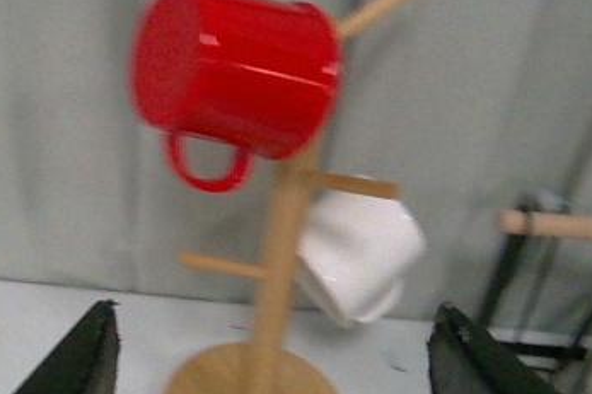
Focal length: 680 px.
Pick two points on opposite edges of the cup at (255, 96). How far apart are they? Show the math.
Actual span ~ 9.1 cm
Endpoints: (131, 69), (328, 112)
Span in pixels = sqrt((328 - 131)**2 + (112 - 69)**2) = 202 px
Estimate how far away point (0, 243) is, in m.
0.520
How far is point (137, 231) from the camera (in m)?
0.497
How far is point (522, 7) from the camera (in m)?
0.377
